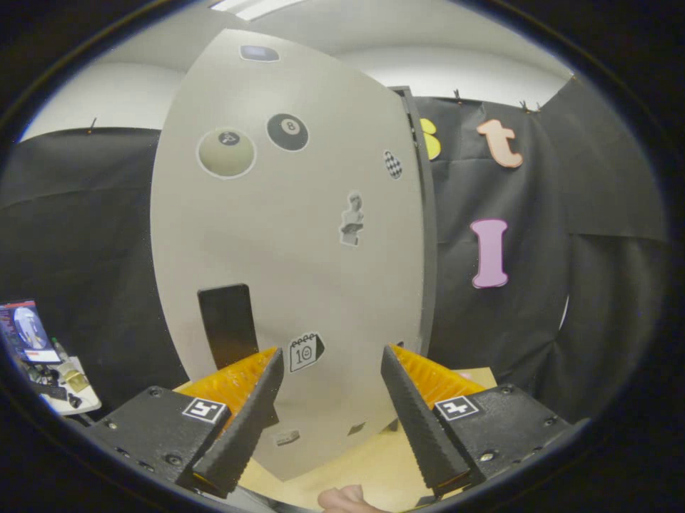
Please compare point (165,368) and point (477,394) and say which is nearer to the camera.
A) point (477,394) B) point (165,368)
A) point (477,394)
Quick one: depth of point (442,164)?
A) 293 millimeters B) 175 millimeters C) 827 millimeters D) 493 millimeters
C) 827 millimeters
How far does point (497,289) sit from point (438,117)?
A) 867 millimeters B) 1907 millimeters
A) 867 millimeters
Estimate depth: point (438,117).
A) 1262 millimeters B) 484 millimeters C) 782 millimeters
C) 782 millimeters
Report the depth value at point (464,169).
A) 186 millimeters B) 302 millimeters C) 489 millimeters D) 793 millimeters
D) 793 millimeters
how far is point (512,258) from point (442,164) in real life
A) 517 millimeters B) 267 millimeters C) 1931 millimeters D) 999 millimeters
A) 517 millimeters
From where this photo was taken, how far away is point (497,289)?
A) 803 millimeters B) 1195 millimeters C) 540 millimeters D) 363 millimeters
A) 803 millimeters
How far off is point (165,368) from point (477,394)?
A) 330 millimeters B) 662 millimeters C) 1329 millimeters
C) 1329 millimeters
